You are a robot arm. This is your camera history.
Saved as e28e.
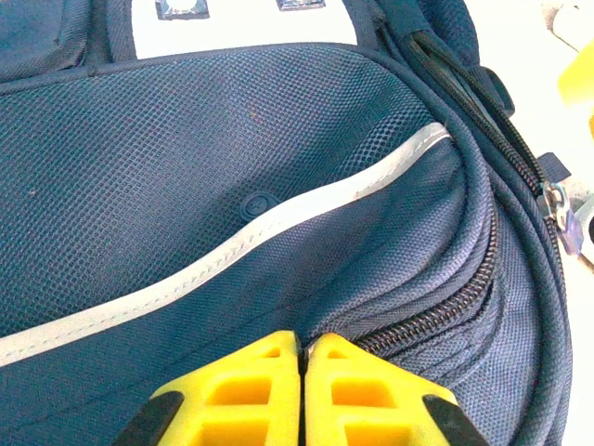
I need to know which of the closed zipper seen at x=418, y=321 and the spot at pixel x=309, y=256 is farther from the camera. The spot at pixel x=309, y=256.
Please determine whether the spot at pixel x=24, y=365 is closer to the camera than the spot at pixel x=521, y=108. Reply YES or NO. YES.
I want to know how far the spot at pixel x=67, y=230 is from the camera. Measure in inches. 4.9 inches.
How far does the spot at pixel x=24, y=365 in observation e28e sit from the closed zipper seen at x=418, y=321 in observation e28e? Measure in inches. 4.8 inches.
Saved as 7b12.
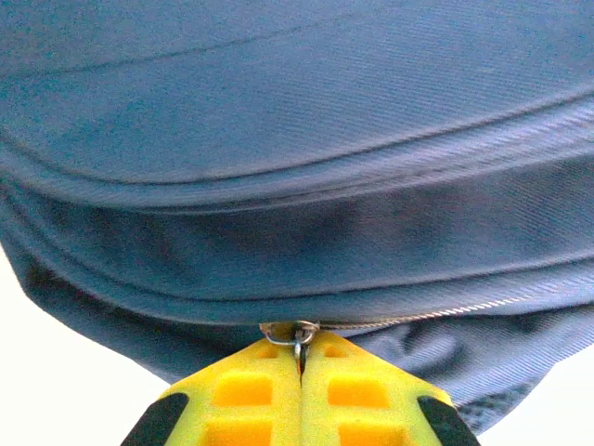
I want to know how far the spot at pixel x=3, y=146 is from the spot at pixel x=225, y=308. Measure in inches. 2.7 inches.
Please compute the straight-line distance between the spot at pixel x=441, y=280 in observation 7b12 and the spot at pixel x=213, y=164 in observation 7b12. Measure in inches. 2.4 inches.
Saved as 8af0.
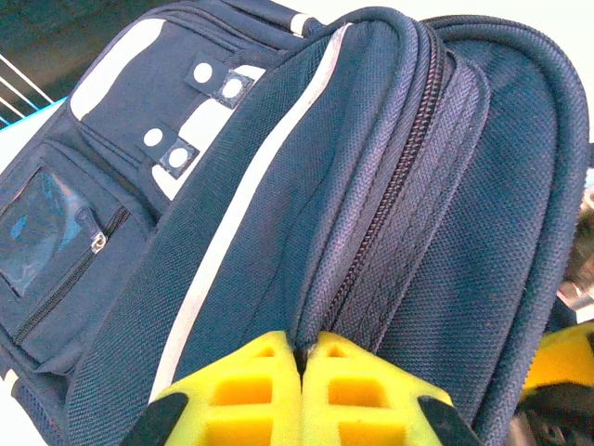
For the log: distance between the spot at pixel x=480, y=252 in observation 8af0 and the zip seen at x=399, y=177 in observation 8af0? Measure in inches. 1.0 inches.
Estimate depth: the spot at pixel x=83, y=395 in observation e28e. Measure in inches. 4.5 inches.
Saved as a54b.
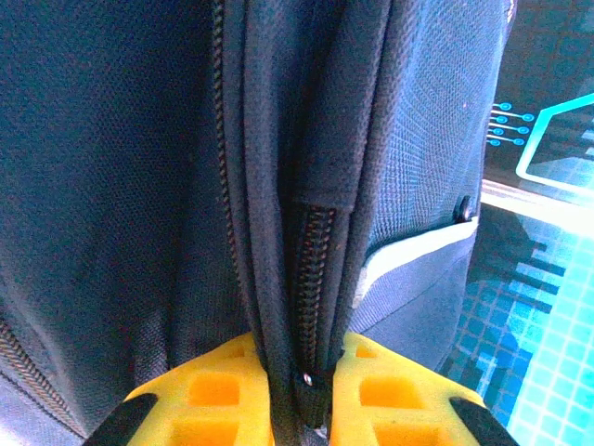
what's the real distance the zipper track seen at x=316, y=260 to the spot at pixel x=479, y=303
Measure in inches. 33.0 inches.
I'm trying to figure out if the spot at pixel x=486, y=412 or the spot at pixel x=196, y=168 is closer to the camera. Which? The spot at pixel x=486, y=412.
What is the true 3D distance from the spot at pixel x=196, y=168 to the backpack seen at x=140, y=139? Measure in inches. 0.6 inches.
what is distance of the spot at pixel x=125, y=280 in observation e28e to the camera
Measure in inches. 5.0 inches.
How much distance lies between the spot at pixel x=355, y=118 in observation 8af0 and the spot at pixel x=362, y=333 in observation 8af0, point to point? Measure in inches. 2.2 inches.
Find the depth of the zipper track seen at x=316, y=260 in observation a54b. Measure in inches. 2.8 inches.
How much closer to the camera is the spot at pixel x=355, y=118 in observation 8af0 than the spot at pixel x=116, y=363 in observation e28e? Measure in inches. 1.0 inches.
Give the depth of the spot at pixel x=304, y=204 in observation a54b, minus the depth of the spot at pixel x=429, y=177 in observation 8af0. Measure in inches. -0.8 inches.
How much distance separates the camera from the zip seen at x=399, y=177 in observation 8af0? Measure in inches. 3.6 inches.
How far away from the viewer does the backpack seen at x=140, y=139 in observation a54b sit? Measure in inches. 3.4 inches.
